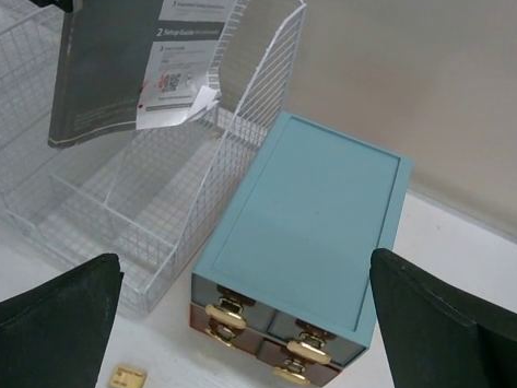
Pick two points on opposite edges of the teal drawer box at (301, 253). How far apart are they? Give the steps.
Actual span: about 23.9 cm
Edges: (268, 340), (347, 136)
Span in the image = sqrt((347 - 268)^2 + (340 - 136)^2) = 219 px
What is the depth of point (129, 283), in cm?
51.0
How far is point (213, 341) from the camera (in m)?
0.485
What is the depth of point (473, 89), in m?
0.526
